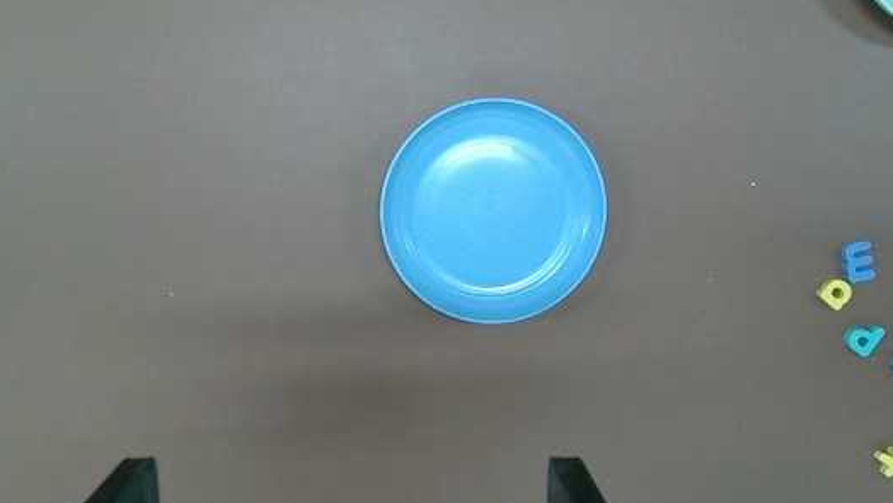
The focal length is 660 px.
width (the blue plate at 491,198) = 7.7 inches.
